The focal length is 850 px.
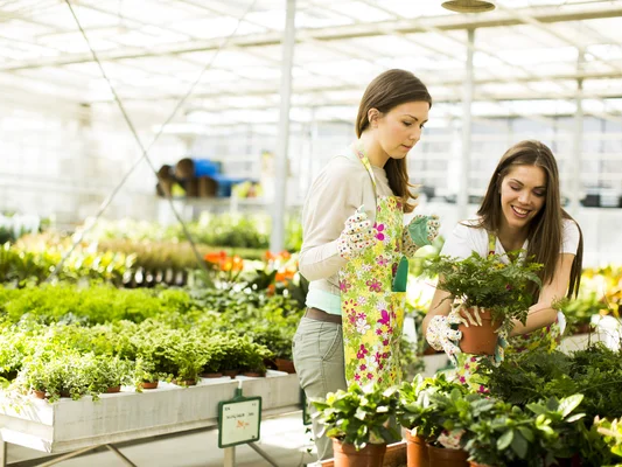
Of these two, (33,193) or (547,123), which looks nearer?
(33,193)

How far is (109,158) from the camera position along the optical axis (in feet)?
28.5

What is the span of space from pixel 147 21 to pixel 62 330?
3757mm

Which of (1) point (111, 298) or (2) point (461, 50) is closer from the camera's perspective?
(1) point (111, 298)

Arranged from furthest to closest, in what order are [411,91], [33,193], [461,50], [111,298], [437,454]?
[461,50], [33,193], [111,298], [411,91], [437,454]

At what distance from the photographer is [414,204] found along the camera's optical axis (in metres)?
2.59

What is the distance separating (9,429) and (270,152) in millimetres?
14280

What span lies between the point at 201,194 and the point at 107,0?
238 inches

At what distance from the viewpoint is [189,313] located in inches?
173

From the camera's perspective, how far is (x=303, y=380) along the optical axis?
95.5 inches

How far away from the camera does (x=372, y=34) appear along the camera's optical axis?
334 inches

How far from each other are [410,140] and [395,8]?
526cm

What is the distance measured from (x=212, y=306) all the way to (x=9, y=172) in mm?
2232

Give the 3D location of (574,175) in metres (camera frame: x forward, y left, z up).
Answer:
(11.56, -3.57, 0.78)

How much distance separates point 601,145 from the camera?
15495mm

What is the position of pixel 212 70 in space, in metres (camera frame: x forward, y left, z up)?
(12.28, 1.41, 2.34)

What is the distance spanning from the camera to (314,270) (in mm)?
2252

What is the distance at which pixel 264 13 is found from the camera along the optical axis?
857 cm

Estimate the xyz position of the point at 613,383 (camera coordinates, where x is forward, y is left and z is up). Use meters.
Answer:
(2.03, -0.72, -0.36)

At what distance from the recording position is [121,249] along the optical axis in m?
6.72

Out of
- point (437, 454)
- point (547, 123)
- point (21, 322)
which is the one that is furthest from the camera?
point (547, 123)

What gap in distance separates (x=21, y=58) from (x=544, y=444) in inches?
193

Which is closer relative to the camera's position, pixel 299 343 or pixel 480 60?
pixel 299 343
